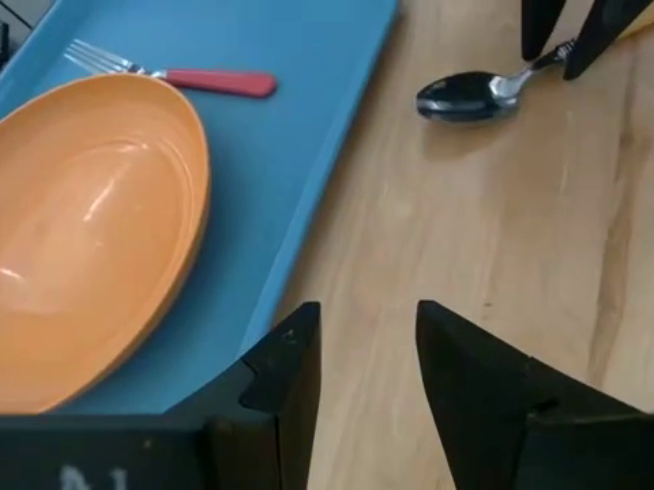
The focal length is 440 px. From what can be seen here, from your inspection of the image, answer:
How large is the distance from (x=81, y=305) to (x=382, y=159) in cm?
21.2

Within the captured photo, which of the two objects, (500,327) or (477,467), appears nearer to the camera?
(477,467)

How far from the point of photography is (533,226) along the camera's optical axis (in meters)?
0.22

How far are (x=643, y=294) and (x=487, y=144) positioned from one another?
0.357ft

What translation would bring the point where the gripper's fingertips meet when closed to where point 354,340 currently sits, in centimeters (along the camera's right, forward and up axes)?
(0.4, 11.7, -2.9)

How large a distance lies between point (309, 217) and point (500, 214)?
10.0 cm

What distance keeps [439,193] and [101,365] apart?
202mm

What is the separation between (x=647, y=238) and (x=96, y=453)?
238 mm

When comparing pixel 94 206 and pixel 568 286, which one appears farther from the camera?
pixel 94 206

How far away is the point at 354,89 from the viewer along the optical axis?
10.58 inches

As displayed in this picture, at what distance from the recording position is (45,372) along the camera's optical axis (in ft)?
0.82

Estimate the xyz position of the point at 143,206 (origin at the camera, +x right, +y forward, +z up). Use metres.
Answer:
(-0.127, 0.306, 0.027)

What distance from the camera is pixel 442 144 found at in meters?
0.26

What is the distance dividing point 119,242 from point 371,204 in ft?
0.57

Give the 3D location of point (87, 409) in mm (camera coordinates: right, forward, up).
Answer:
(-139, 255, -96)

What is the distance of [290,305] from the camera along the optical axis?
24.5 cm

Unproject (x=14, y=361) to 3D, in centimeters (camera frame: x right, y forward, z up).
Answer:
(-18.8, 26.2, -7.0)

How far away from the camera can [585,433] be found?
0.05 m

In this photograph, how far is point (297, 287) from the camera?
24.8 centimetres

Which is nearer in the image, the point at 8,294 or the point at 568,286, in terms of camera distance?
the point at 568,286

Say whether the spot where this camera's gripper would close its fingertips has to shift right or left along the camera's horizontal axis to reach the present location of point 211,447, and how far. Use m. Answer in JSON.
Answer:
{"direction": "left", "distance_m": 0.020}

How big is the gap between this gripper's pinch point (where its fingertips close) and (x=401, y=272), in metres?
0.13

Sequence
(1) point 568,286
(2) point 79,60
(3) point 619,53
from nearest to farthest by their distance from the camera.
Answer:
(1) point 568,286
(3) point 619,53
(2) point 79,60

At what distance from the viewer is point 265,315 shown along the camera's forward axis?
0.22m

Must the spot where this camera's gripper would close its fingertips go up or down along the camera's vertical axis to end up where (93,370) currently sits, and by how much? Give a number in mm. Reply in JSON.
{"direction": "down", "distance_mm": 46}

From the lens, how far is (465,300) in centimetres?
21.7

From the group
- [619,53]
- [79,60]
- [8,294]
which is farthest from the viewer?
[79,60]
